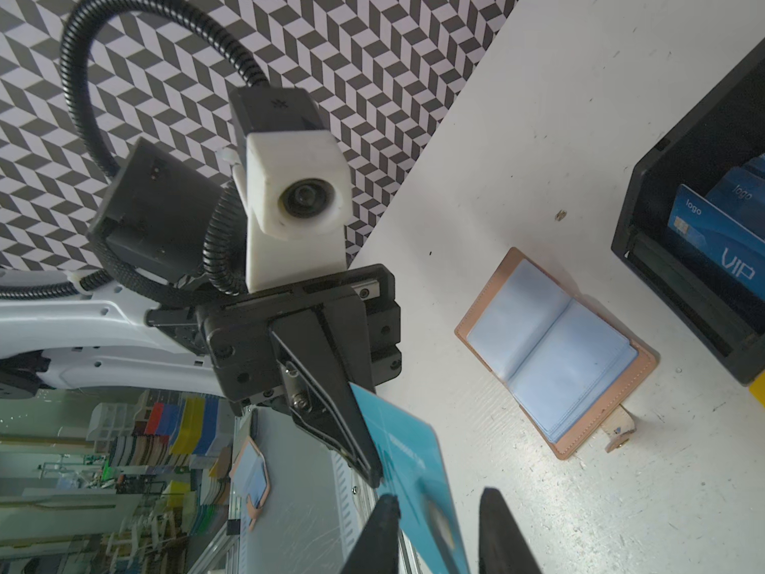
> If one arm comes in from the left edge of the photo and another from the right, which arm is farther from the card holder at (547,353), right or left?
left
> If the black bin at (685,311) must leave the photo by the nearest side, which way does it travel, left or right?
right
